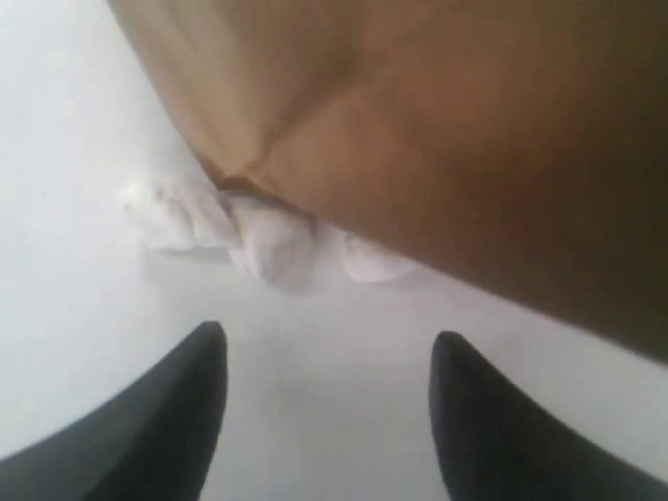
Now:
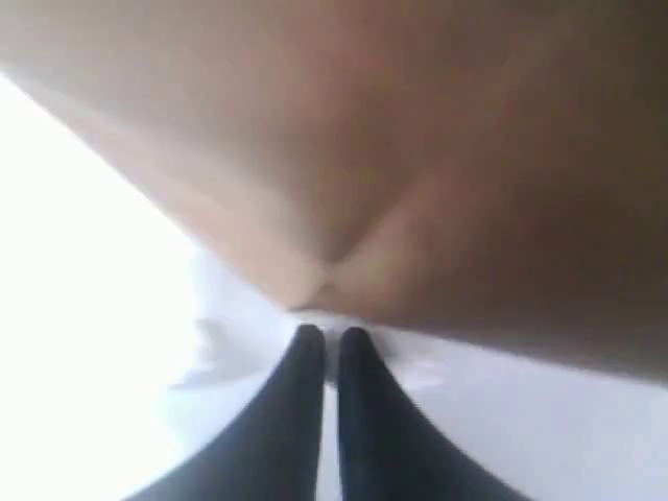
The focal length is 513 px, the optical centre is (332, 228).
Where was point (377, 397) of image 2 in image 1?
on the gripper
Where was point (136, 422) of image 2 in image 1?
[89, 267]
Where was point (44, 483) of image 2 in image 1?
out of view
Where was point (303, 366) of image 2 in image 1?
on the gripper
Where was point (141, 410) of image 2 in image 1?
[96, 257]
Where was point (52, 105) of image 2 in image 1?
out of view
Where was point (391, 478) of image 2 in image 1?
on the gripper
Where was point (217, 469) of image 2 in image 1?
on the gripper
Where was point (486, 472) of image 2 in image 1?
on the gripper
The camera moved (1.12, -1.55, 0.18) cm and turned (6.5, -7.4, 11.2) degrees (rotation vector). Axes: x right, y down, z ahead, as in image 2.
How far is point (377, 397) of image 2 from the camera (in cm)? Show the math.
In image 1: it moves with the camera, so can't triangulate
Estimated depth ≈ 8.6 cm
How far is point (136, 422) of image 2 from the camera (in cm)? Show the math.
In image 1: (89, 267)
Lens distortion: small
Corrected for the turn = (89, 267) rotated by (-6.5, 7.4, -11.2) degrees = (179, 362)
Parallax in y = 362 - 422 = -60 px
Pixels from centre = 362 - 228 = 134 px
Depth = (focal length × move down - pixels from centre × move ahead) / parallax = (513 × (-1.55) - 134 × 0.18) / (-60) = (-795.15 - 24.12) / (-60) = -819.27 / (-60) = 13.7 cm
